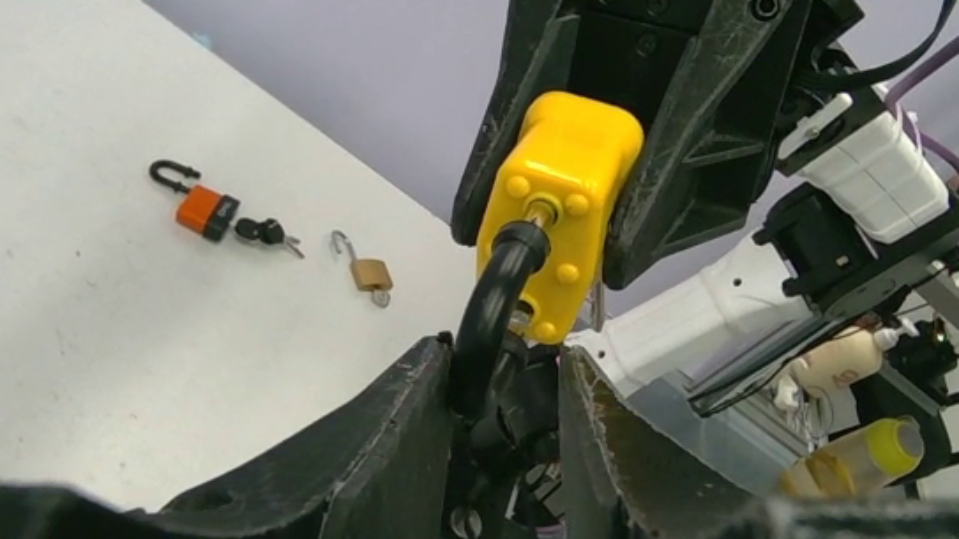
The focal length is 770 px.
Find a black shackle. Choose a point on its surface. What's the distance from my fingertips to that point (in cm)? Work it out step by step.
Where the fingertips would meet: pixel (503, 356), depth ≈ 14.9 cm
Black shackle: pixel (488, 310), depth ≈ 13.4 cm
Forward = object depth − fingertip depth = 13.4 − 14.9 = -1.5 cm
Right of the fingertips ≈ -0.2 cm
Down from the fingertips ≈ -1.0 cm
Total distance = √(forward² + right² + down²) = √((-1.5)² + (-0.2)² + (-1.0)²) = 1.8 cm
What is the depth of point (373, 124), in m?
0.898
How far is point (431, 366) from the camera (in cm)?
12.6
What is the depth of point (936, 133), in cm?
82.1
